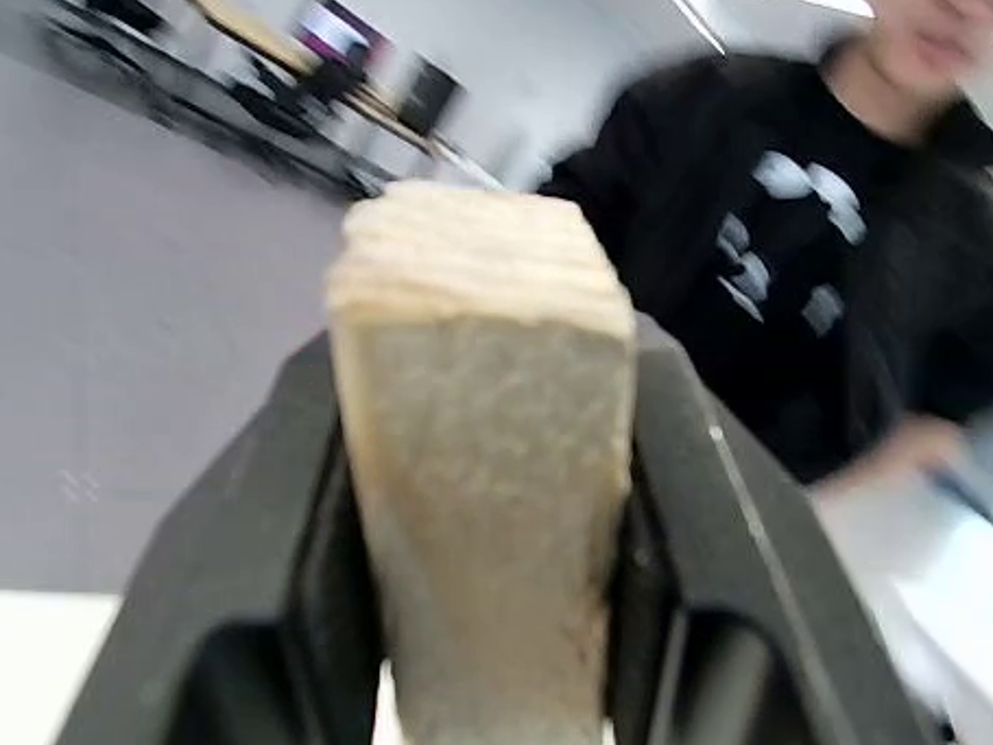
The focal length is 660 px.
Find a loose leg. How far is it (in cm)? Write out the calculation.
Location: (483, 372)
Opposite edges: (354, 482), (629, 482)
Apparent size = 629 − 354 = 275 px
Actual size ≈ 2.5 cm
Depth = focal length × actual size / apparent size = 660 × 2.5 / 275 = 6.0 cm
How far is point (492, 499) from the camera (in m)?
0.060
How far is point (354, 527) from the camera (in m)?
0.062
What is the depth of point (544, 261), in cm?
6.4
